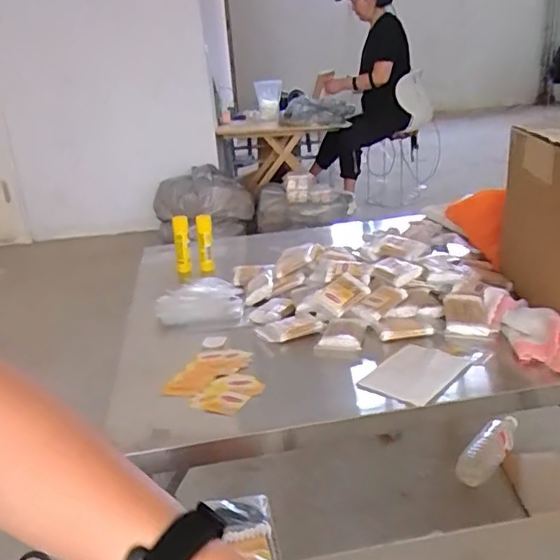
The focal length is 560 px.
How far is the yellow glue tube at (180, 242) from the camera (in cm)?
111.3
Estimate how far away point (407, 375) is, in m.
0.695
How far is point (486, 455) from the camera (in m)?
1.185
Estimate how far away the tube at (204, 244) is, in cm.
110.9
